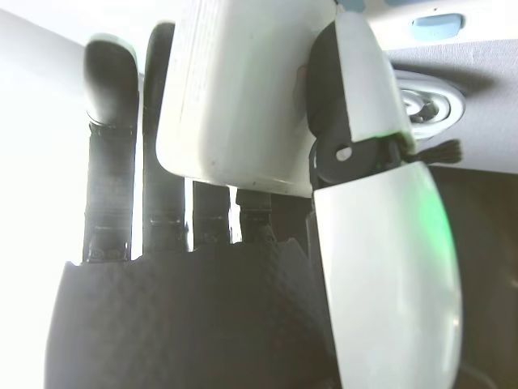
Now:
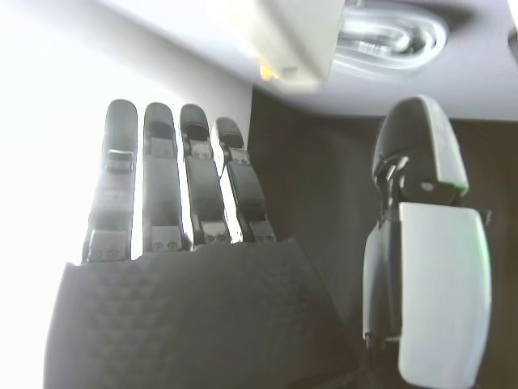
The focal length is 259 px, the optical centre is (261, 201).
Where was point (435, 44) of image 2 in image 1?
[449, 112]
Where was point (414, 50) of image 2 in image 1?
[425, 119]
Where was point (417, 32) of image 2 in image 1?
[428, 103]
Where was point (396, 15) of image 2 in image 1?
[404, 87]
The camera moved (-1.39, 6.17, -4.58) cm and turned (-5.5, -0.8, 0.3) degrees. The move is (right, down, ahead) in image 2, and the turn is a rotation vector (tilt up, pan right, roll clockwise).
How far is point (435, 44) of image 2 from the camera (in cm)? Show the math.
In image 1: (449, 112)
Lens distortion: too large to triangulate
Depth by eye ~ 23.0 cm
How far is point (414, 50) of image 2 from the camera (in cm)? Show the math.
In image 1: (425, 119)
Lens distortion: too large to triangulate
Depth by eye ~ 24.2 cm
